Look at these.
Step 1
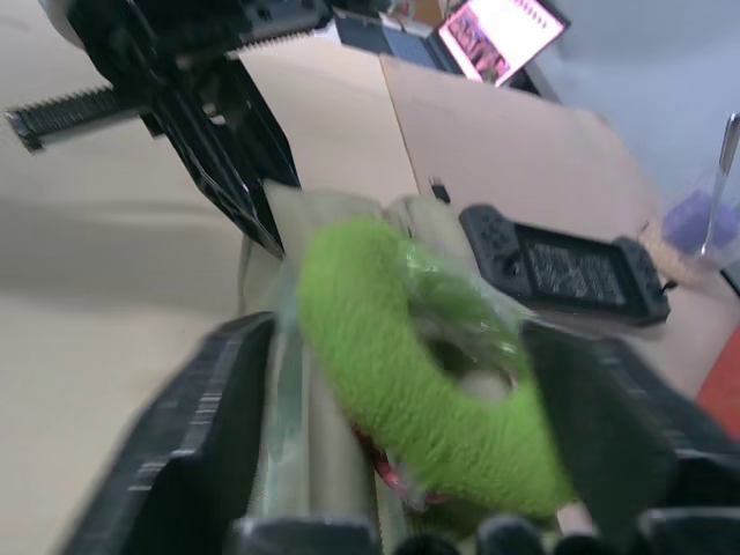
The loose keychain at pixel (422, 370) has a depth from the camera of 9.2 cm.
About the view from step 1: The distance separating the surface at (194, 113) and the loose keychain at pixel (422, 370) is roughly 12.9 cm.
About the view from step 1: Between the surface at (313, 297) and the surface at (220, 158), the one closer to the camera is the surface at (313, 297).
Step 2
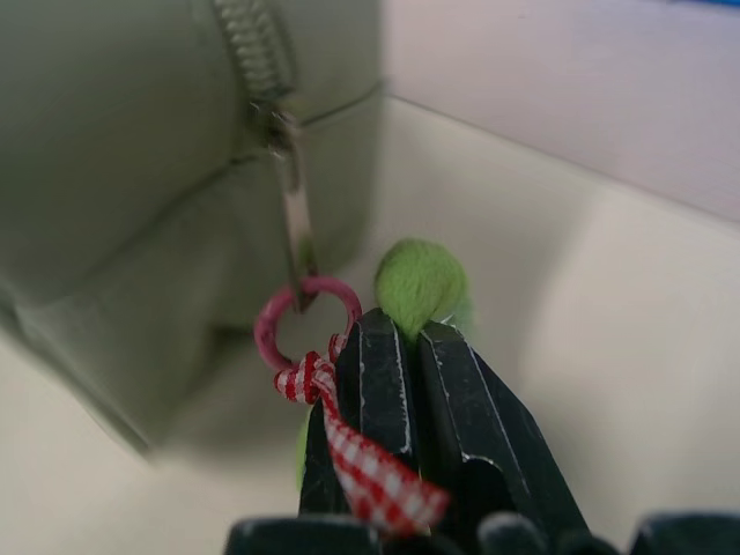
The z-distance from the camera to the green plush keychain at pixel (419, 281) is 9.1 cm.
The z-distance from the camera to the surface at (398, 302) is 8.8 cm.
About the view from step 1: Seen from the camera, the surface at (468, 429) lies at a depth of 9.1 cm.
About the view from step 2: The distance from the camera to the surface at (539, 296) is 16.0 cm.
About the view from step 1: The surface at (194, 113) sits 16.5 cm from the camera.
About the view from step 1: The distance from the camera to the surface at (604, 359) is 7.7 cm.
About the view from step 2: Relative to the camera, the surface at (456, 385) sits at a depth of 6.7 cm.
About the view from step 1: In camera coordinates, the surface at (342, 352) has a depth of 8.9 cm.
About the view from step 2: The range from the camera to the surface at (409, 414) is 6.3 cm.
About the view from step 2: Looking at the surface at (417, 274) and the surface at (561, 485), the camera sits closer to the surface at (561, 485).
